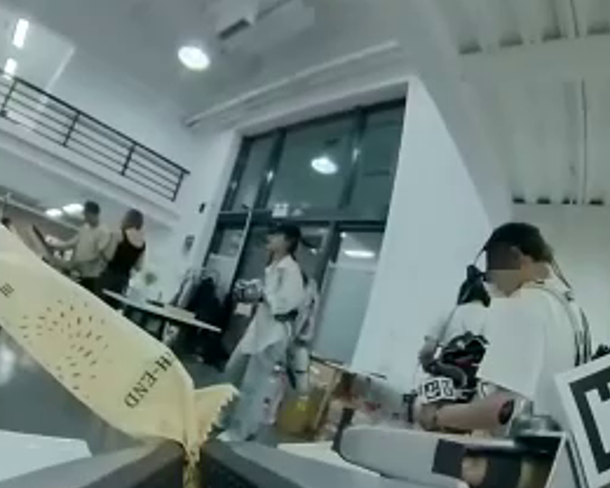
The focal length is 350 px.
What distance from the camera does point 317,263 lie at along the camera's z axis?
5.09 m

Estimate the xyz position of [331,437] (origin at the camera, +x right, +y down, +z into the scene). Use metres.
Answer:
(0.324, 1.778, 3.126)

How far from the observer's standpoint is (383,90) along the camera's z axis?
5256 millimetres

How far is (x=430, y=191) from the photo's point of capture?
420.7 centimetres

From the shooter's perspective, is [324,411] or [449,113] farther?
[324,411]

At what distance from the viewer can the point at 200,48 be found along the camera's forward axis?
5725mm

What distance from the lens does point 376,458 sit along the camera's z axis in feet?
0.69

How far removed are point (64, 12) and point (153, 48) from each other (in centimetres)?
174.5

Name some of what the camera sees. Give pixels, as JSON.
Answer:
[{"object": "tube", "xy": [50, 329]}]

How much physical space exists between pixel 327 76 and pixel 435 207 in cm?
280.1

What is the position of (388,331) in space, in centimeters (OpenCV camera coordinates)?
(89.2, 90.6, 378.1)

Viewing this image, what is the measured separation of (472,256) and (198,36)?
5.38m

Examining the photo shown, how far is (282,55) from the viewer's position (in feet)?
19.47

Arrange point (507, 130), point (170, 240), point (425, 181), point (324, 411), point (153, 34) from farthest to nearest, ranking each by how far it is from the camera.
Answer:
point (170, 240) → point (153, 34) → point (425, 181) → point (324, 411) → point (507, 130)

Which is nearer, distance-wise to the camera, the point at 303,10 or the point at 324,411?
the point at 324,411

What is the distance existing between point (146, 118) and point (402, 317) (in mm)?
6055

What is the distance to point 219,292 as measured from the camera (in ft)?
18.61

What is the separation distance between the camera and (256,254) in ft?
18.56
